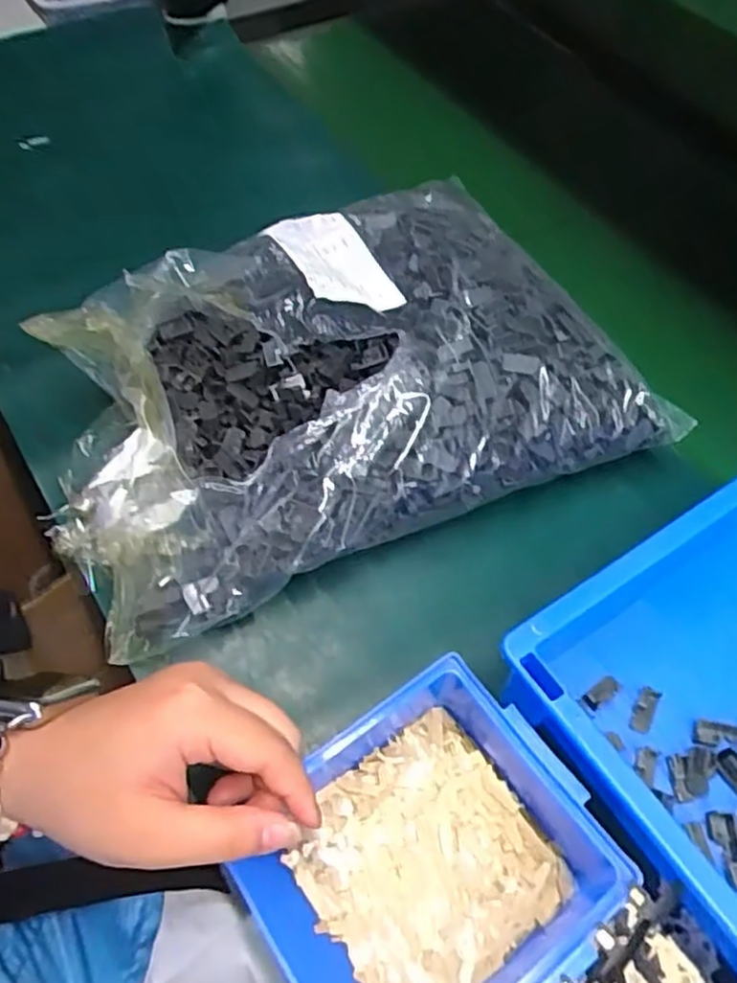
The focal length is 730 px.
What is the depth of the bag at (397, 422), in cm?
43.4
